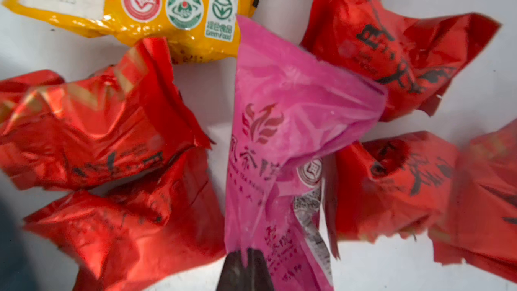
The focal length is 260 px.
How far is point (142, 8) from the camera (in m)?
0.10
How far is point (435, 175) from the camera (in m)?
0.10
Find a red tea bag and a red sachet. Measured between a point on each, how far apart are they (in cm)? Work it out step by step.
Red tea bag: at (136, 236), depth ≈ 10.2 cm
Red sachet: at (74, 135), depth ≈ 9.6 cm
Offset across the image ≈ 4.3 cm
Depth offset = 10.2 − 9.6 = 0.6 cm
Total distance = √(offset across the image² + depth offset²) = √(4.3² + 0.6²) = 4.3 cm
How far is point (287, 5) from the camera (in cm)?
13.1
